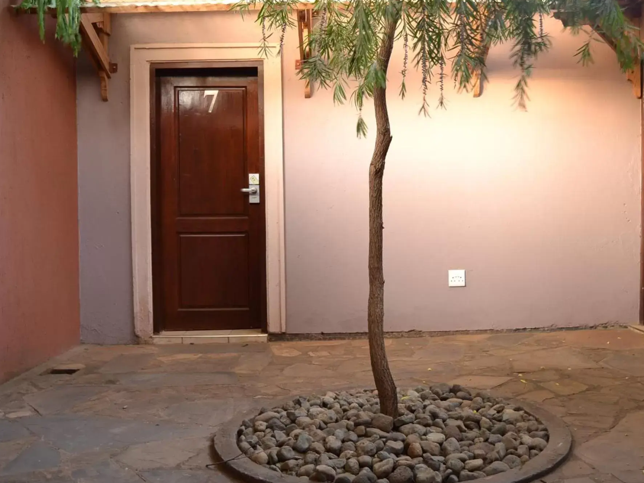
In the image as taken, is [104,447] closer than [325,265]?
Yes

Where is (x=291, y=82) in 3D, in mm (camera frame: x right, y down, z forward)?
(-237, -1260, 4891)

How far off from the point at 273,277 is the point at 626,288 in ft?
9.48

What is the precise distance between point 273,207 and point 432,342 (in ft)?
5.32

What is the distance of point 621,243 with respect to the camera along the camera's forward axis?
496 cm

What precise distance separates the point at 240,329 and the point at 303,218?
1.06 metres

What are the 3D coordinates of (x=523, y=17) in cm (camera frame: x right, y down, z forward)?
(78, -86, 234)

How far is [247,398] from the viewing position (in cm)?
341

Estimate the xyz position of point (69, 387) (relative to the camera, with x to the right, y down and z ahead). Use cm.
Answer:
(-148, 86, 373)

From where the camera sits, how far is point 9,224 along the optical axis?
3.95 meters

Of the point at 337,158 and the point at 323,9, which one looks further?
the point at 337,158

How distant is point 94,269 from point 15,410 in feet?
5.91

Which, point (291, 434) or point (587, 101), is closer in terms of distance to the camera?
point (291, 434)

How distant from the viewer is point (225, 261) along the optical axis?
16.6 ft

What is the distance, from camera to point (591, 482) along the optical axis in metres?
2.24

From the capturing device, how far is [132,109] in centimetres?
487

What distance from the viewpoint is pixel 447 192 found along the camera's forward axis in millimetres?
4919

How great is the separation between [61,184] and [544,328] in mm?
3925

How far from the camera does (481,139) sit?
4.91 meters

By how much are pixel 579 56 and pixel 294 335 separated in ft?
10.5

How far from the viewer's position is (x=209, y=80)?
501cm

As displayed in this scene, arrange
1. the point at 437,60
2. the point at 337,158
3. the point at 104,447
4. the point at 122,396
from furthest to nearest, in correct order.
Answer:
1. the point at 337,158
2. the point at 122,396
3. the point at 104,447
4. the point at 437,60

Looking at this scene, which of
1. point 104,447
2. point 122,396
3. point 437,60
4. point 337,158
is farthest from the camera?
point 337,158
